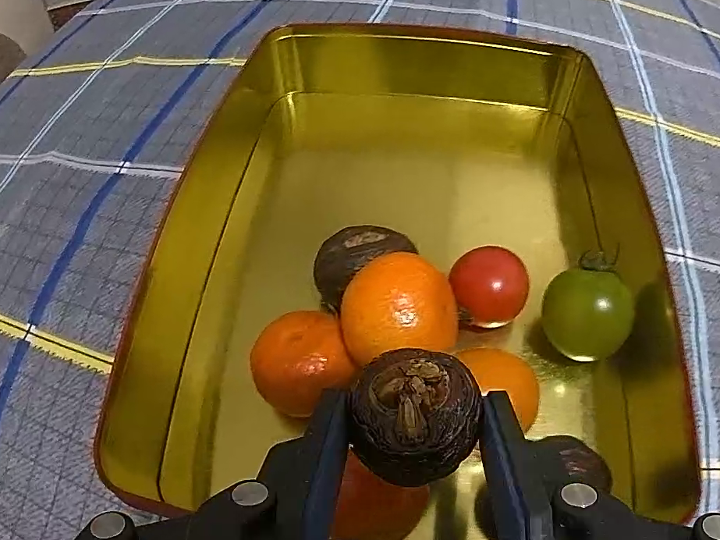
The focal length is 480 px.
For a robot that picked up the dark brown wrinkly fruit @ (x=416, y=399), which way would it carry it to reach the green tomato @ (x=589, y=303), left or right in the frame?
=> right
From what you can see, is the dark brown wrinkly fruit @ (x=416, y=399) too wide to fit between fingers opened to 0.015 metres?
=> Yes.
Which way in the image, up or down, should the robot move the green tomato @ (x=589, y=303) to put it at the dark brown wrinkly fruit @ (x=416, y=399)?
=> down
